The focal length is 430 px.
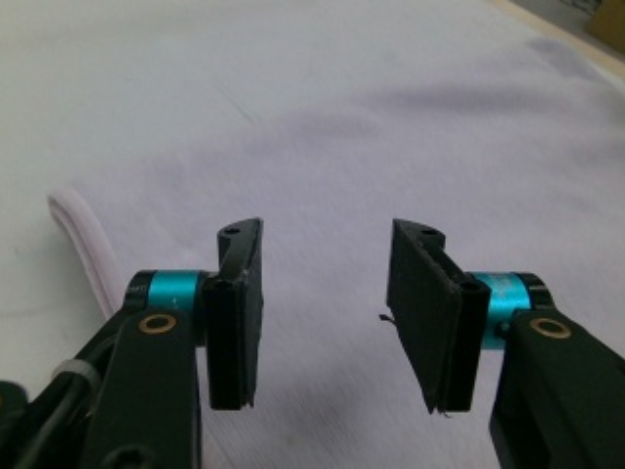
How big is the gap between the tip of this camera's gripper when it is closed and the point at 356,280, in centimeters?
6.3

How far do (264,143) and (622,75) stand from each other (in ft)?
1.226

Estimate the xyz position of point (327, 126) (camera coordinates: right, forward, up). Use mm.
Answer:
(8, 235, 60)

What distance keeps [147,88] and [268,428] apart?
18.1 cm

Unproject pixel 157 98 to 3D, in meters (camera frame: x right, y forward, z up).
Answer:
(-0.082, 0.217, 0.071)

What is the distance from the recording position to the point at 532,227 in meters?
0.221

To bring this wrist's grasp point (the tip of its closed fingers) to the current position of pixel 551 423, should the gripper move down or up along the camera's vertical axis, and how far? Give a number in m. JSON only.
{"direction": "down", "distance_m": 0.017}

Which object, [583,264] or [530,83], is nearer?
[583,264]

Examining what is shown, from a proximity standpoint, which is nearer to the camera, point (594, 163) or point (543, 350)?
point (543, 350)

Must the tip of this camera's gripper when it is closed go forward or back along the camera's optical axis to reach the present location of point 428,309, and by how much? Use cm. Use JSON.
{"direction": "back", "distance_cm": 3.0}

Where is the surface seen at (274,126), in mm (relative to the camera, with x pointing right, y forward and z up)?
(-21, 225, 58)

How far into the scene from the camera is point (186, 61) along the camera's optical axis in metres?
0.245

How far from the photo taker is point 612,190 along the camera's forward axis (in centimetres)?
26.0

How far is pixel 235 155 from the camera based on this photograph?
204mm

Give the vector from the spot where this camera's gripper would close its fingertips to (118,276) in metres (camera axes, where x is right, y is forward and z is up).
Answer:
(-0.068, 0.025, -0.007)

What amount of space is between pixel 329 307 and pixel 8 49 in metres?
0.218

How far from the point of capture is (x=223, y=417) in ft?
0.423

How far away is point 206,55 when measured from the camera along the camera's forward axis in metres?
0.253

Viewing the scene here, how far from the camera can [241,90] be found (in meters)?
0.238

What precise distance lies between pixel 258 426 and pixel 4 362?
8.0 centimetres

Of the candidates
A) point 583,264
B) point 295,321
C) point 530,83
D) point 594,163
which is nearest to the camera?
point 295,321

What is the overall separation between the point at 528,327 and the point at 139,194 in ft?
0.504

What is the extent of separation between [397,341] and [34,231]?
14.2cm

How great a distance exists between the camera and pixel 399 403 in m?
0.146

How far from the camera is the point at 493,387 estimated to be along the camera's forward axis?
0.506 feet

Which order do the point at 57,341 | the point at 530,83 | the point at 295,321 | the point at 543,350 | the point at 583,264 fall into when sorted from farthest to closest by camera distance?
the point at 530,83 → the point at 583,264 → the point at 295,321 → the point at 57,341 → the point at 543,350
